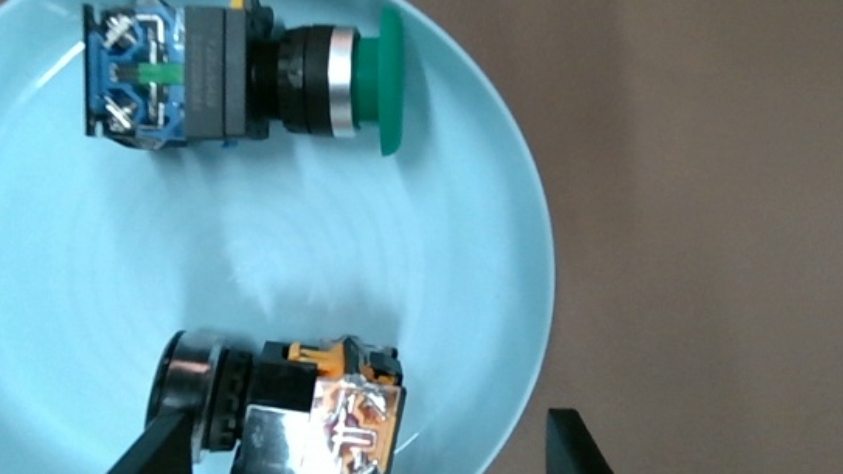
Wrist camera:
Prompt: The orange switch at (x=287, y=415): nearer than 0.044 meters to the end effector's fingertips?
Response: Yep.

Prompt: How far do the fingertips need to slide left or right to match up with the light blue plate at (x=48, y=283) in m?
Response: 0.098 meters to the left.

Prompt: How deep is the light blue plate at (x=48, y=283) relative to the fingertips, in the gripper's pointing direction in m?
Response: 0.017 meters.

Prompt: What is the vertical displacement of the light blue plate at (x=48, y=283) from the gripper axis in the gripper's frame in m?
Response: 0.035 meters up.

